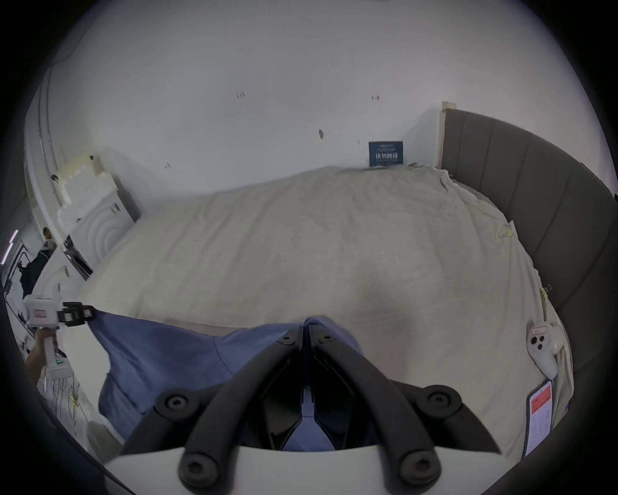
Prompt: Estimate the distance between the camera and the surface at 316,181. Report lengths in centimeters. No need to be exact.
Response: 73

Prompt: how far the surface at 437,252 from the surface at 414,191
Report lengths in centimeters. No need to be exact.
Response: 29

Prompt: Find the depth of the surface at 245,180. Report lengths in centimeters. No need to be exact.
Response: 95

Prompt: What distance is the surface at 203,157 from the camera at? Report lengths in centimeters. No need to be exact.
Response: 85

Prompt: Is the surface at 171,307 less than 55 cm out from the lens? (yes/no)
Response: Yes.

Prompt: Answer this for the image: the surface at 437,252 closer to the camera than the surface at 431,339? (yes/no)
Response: No.

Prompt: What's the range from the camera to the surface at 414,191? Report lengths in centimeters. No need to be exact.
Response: 53

